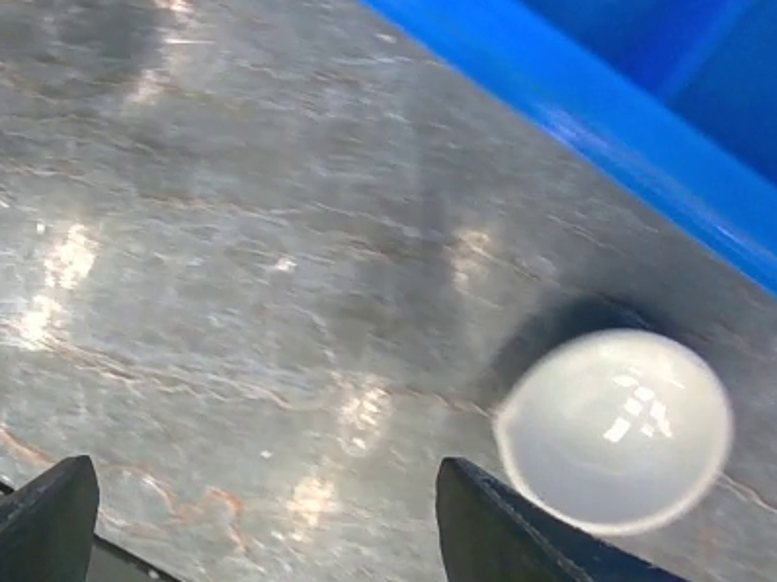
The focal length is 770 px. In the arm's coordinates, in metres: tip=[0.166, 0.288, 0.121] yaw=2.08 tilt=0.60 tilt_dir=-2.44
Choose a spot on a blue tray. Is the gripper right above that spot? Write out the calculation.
Blue tray: pixel (705, 43)
Going straight down, the gripper lands at: (312, 342)
Gap right in the image: about 0.086 m
Gap up in the image: about 0.082 m
Image right, in the arm's axes = (cos(yaw), sin(yaw)) = (cos(2.08), sin(2.08)) = (-0.487, 0.873)
Image up, in the arm's axes = (-sin(yaw), cos(yaw)) = (-0.873, -0.487)
Move = gap right * image right + gap up * image up = 0.086 * (-0.487, 0.873) + 0.082 * (-0.873, -0.487) = (-0.113, 0.035) m
Goal = tip + move = (0.166, 0.288) + (-0.113, 0.035) = (0.053, 0.323) m
Distance to move = sqrt((-0.113)^2 + 0.035^2) = 0.118 m
Lined up (within 0.02 m)? 0.118 >= 0.02, so no
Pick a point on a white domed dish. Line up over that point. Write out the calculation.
White domed dish: pixel (615, 430)
Going straight down, the gripper lands at: (312, 342)
Gap right in the image: about 0.094 m
Gap up in the image: about -0.022 m
Image right, in the arm's axes = (cos(yaw), sin(yaw)) = (cos(2.08), sin(2.08)) = (-0.487, 0.873)
Image up, in the arm's axes = (-sin(yaw), cos(yaw)) = (-0.873, -0.487)
Move = gap right * image right + gap up * image up = 0.094 * (-0.487, 0.873) + (-0.022) * (-0.873, -0.487) = (-0.027, 0.093) m
Goal = tip + move = (0.166, 0.288) + (-0.027, 0.093) = (0.139, 0.381) m
Distance to move = sqrt((-0.027)^2 + 0.093^2) = 0.097 m
Lined up already (within 0.02 m)? 0.097 >= 0.02, so no
